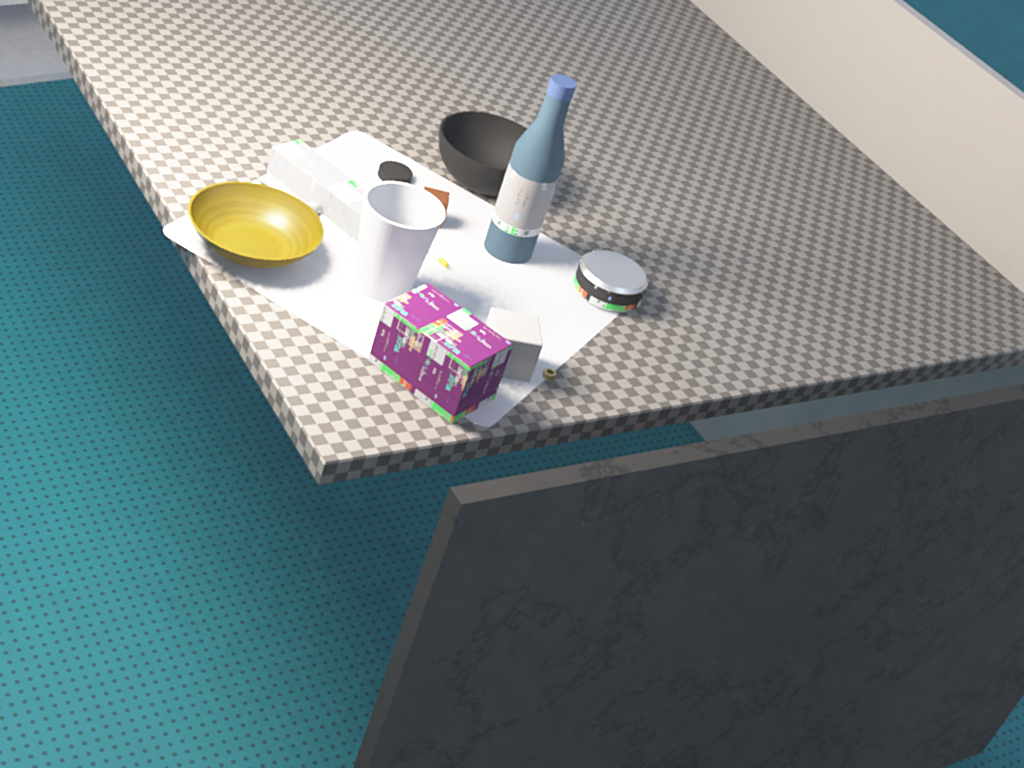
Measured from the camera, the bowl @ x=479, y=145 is 2.0m away.
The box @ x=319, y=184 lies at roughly 1.8m from the camera.
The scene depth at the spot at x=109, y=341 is 2.5m.
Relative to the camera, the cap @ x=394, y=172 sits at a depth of 1.9m.
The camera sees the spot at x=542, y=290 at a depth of 1.8m.
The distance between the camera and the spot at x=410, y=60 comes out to 2.2m.
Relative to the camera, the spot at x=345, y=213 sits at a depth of 1.8m.
